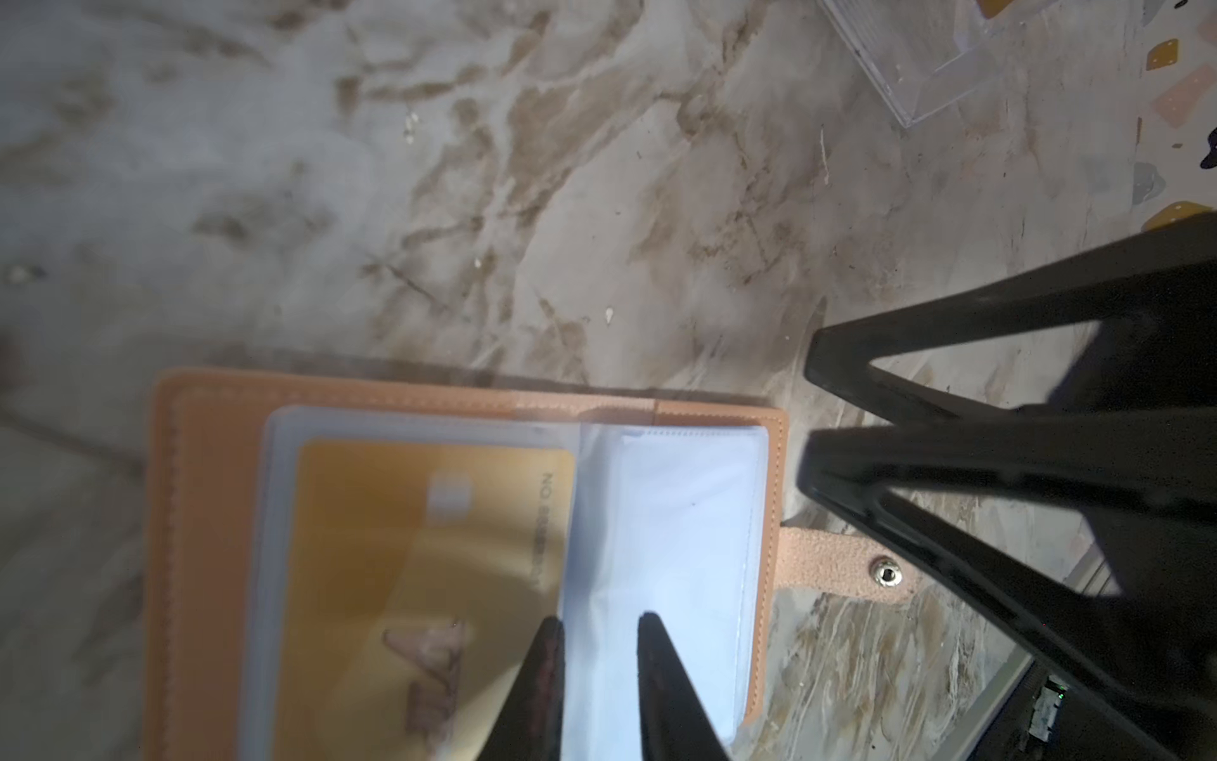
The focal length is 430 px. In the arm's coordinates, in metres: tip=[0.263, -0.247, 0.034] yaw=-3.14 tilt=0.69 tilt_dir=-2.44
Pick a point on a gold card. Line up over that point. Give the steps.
Gold card: pixel (428, 529)
Spot straight below the gripper: (570, 608)
Offset right in the picture ≈ -0.034 m
Offset up in the picture ≈ 0.026 m
Picture right, in the arm's axes = (cos(yaw), sin(yaw)) = (cos(-3.14), sin(-3.14)) = (-1.000, -0.002)
Picture up, in the arm's axes = (-sin(yaw), cos(yaw)) = (0.002, -1.000)
Move = offset right · picture right + offset up · picture up = -0.034 · (-1.000, -0.002) + 0.026 · (0.002, -1.000) = (0.034, -0.026) m
New position = tip + move = (0.263, -0.247) + (0.034, -0.026) = (0.297, -0.273) m
Length of the move = √(0.034² + (-0.026)²) = 0.043 m
Already lined up (within 0.02 m)? 0.043 ≥ 0.02, so no
